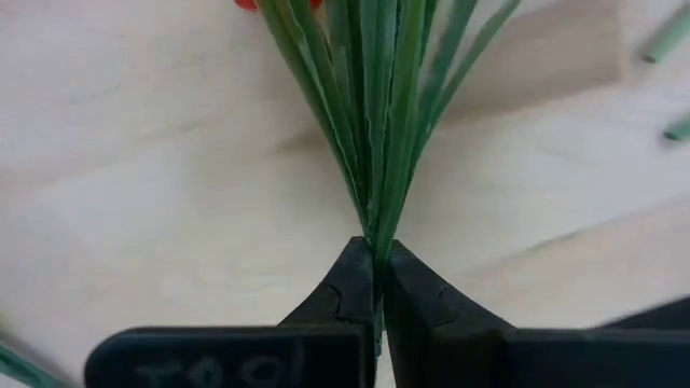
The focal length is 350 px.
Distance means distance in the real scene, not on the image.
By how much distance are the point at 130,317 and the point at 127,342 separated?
123 mm

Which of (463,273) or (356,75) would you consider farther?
(463,273)

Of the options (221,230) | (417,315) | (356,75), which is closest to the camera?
(417,315)

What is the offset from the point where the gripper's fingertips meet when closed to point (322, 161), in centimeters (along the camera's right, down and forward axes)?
(-1.8, -3.1, 0.9)

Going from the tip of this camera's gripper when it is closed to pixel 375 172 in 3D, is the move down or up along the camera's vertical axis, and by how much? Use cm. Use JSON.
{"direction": "up", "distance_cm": 2.6}

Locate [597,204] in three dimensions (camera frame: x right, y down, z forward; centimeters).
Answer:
(9.5, 0.3, 13.1)

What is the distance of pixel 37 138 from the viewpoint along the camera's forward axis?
0.357 feet

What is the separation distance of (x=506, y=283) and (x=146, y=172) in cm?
14.1

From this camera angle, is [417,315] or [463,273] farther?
[463,273]

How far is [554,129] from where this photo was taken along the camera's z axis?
0.12m

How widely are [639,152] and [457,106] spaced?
0.235 feet

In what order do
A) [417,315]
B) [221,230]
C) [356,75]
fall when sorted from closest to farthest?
[417,315] < [356,75] < [221,230]

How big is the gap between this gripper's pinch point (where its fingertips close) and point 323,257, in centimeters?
2.9

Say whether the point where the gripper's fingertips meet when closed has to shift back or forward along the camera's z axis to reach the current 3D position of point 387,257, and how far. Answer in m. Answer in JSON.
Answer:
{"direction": "back", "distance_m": 0.018}

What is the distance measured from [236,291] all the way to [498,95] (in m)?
0.12

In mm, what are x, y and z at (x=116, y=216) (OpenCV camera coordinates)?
(-80, 7, 120)

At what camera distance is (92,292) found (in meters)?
0.13

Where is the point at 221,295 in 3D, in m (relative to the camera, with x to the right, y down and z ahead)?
(-0.049, 0.038, 0.134)

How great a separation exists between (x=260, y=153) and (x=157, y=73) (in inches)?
1.50

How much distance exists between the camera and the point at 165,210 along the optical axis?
12.0 cm

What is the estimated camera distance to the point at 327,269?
0.438ft

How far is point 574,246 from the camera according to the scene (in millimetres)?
137

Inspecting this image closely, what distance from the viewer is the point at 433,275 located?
0.08 meters

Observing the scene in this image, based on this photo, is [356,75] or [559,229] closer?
[356,75]

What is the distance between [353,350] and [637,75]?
0.14m

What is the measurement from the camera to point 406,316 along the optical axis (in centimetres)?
7.2

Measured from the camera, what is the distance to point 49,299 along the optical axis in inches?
5.09
